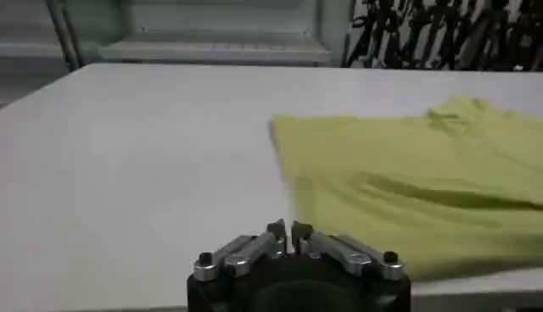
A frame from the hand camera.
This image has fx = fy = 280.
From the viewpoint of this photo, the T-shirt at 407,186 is 11.5 inches away.
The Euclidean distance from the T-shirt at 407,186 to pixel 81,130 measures 16.5 inches.
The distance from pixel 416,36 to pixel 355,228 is 50.9 inches.
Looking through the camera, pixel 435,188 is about 11.4 inches away.
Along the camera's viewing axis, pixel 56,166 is 12.3 inches out.
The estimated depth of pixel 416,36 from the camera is 48.6 inches.
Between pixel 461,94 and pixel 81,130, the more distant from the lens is pixel 461,94.
